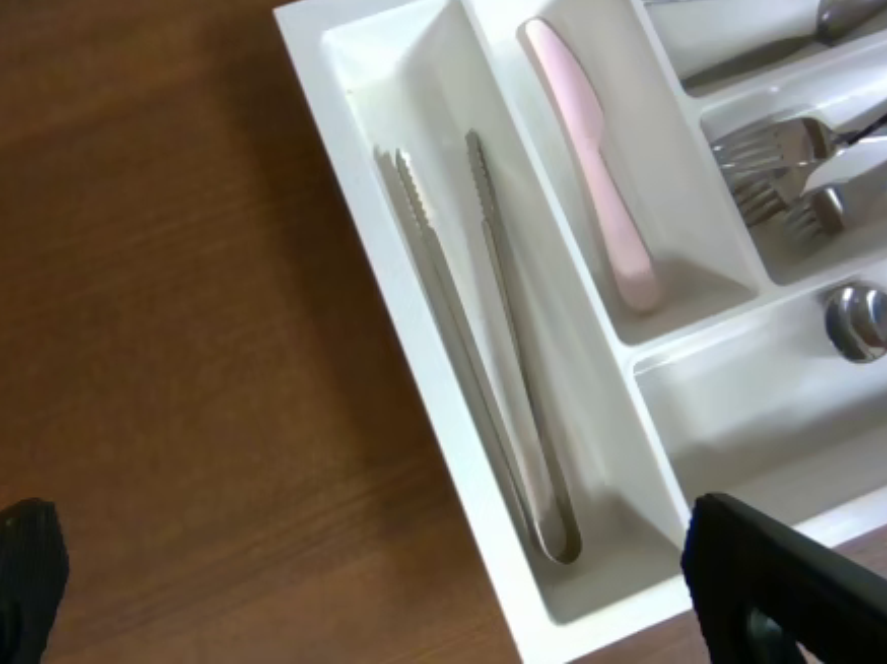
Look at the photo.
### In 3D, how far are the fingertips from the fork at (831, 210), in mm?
386 millimetres

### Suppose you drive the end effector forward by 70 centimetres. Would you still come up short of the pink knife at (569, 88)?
no

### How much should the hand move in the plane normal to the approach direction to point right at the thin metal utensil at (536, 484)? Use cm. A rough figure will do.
8 centimetres right / 16 centimetres down

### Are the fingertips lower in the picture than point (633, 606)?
no

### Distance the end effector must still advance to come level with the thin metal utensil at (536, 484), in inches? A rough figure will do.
8 inches

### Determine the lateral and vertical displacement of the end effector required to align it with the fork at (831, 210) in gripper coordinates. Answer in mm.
256 millimetres right / 45 millimetres down

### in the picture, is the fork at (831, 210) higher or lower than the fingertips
higher

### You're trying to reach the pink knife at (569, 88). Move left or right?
right

